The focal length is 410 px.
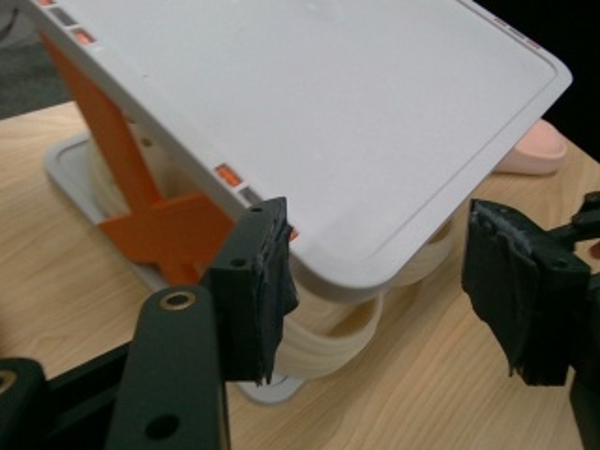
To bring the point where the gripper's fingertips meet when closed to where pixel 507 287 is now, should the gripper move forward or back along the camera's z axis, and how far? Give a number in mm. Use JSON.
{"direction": "back", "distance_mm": 28}

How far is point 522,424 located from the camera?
0.285 meters

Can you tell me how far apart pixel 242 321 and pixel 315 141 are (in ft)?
0.326

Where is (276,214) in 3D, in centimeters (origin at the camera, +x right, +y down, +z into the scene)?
(-0.5, -0.2, 9.6)

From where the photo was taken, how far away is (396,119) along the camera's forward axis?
0.180 m

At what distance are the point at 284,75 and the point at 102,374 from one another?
0.471ft

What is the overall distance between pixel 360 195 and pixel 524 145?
36.7cm

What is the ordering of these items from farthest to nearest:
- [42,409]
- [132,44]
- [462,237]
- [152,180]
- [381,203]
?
[462,237], [152,180], [132,44], [381,203], [42,409]

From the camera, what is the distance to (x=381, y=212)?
145mm

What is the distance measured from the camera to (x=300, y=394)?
0.881ft

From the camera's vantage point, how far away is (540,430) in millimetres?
285

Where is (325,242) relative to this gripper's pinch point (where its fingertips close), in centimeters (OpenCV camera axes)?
(-1.2, 0.4, 2.1)

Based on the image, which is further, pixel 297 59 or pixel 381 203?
pixel 297 59

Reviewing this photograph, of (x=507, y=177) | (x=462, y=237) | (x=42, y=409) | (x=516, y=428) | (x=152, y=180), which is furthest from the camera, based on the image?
(x=507, y=177)

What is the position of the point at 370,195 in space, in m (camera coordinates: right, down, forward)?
(0.026, -0.011, 0.149)

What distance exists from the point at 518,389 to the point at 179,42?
32.5cm

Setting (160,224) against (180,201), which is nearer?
(180,201)

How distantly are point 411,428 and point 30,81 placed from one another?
1419 millimetres

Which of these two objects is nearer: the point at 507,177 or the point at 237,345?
the point at 237,345

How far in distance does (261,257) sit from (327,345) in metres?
0.162

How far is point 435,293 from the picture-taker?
33.6 centimetres

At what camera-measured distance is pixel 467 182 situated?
0.539 feet

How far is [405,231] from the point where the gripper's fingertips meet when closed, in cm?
3.5

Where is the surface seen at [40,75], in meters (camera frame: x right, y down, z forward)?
(-0.766, -0.443, 1.276)

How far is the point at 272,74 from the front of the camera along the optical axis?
7.01 inches

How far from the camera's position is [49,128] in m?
0.350

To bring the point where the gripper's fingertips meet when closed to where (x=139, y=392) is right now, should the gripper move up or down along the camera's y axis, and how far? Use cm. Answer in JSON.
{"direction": "down", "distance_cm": 2.0}
